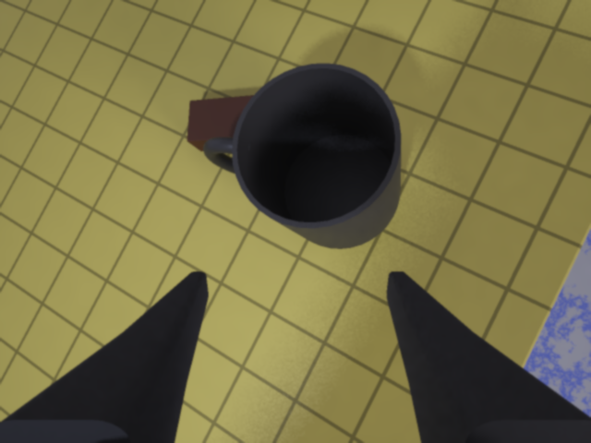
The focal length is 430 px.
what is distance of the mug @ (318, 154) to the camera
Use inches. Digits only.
13.0

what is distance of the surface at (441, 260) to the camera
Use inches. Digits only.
11.9

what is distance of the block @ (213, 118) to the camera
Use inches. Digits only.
13.1

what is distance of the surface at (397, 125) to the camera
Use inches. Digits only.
8.5

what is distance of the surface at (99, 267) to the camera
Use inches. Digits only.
14.4

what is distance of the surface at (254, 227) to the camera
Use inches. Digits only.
13.3

